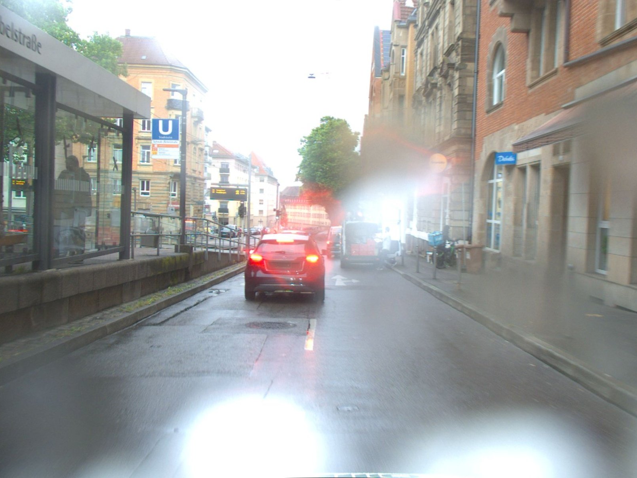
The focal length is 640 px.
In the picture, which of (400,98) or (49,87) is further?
(400,98)

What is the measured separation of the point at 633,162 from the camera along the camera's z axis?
11.0 metres

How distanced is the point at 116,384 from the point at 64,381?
22.8 inches

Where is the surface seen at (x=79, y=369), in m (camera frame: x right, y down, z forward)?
(-2.72, 1.42, 7.43)

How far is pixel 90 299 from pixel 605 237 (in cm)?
966

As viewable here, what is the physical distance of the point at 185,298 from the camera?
47.1 ft

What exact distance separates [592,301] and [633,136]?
3194 mm

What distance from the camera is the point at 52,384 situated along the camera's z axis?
672 centimetres

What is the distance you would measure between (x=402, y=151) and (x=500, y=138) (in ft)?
84.1

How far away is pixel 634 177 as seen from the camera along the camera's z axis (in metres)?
10.9

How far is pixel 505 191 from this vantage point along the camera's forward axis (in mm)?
19916

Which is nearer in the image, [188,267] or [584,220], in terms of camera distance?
[584,220]

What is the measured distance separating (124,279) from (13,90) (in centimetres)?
425

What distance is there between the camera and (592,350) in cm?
751

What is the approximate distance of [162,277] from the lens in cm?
1438

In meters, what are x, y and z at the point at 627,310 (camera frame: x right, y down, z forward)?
(5.42, 1.19, 11.15)

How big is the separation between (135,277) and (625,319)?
8441mm

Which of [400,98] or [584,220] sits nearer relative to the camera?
[584,220]

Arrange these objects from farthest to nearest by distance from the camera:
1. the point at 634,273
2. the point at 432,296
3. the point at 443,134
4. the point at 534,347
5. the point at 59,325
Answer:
the point at 443,134
the point at 432,296
the point at 634,273
the point at 59,325
the point at 534,347

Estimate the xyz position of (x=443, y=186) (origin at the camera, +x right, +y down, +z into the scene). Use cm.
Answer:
(590, -238, 3023)

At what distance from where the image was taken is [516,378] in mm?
7136

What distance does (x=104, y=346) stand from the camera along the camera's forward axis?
886 centimetres

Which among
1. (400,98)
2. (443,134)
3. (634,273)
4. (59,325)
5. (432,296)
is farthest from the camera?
(400,98)
